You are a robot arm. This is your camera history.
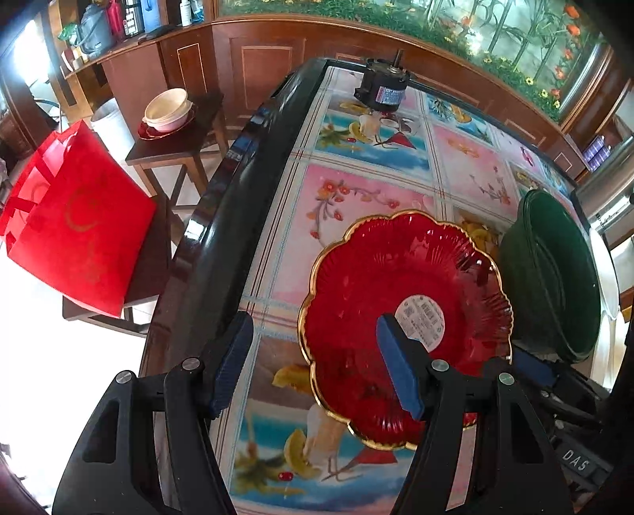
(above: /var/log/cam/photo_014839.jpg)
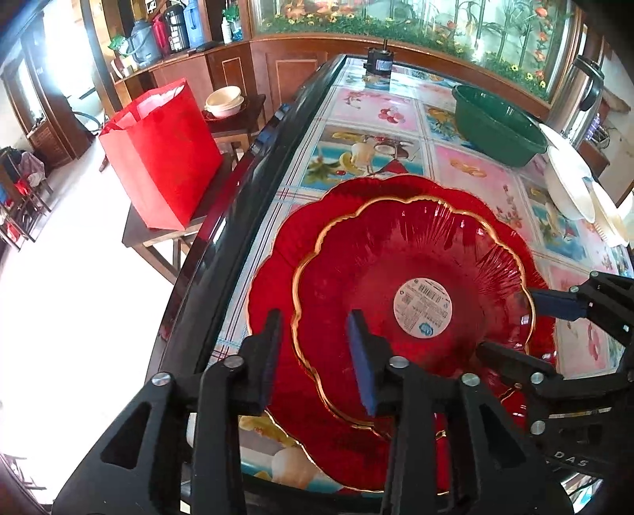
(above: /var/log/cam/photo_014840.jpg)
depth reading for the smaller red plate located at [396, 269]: 16.2 centimetres.
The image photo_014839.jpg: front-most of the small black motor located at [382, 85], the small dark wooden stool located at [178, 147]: The small black motor.
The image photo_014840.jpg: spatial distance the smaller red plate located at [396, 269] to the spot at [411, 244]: 2.2 centimetres.
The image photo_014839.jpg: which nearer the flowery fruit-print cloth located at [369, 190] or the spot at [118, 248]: The flowery fruit-print cloth located at [369, 190].
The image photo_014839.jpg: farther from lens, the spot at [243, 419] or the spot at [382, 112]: The spot at [382, 112].
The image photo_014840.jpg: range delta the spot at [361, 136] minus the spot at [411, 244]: 10.2 centimetres.
